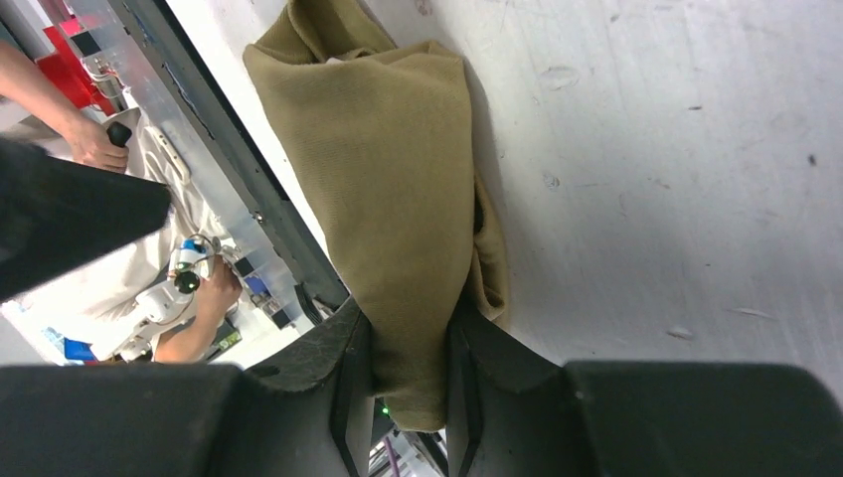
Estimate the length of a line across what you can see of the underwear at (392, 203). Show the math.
Real span ≈ 3.7 cm
Opposite edges: (323, 231), (477, 169)
Apparent span = √((477 − 323)² + (231 − 169)²) = 166 px
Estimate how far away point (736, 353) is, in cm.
7.5
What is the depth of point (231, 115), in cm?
27.5
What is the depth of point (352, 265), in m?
0.10
